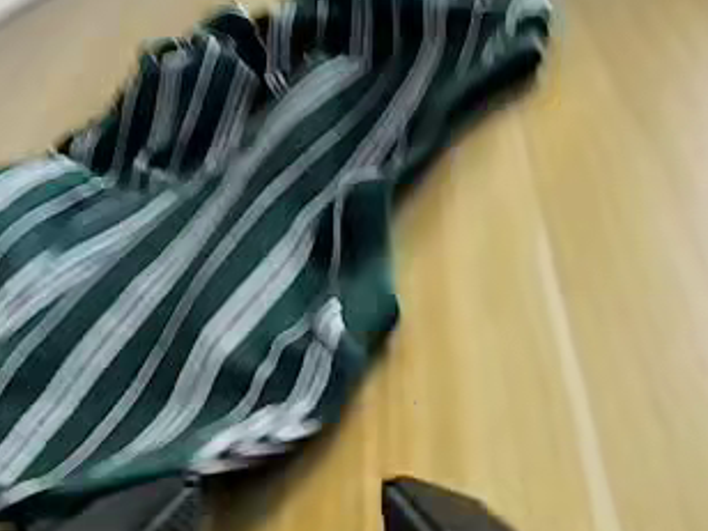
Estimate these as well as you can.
### Now find how far the surface at (364, 488) is from the surface at (191, 410).
My estimate is 56mm.

### Please report the distance between the lens and the surface at (364, 488).
I'd say 160mm.

### Which of the surface at (155, 401) and the surface at (286, 162) is at the greater distance from the camera?
The surface at (286, 162) is further.

### How far is the surface at (191, 410) from me, looking through this camera?
187mm.

### what is distance of the surface at (357, 322) to the camera
That's 194mm.

### In three-dimensional space, how far apart are the surface at (155, 401) and the surface at (357, 322)?
It's about 63mm.

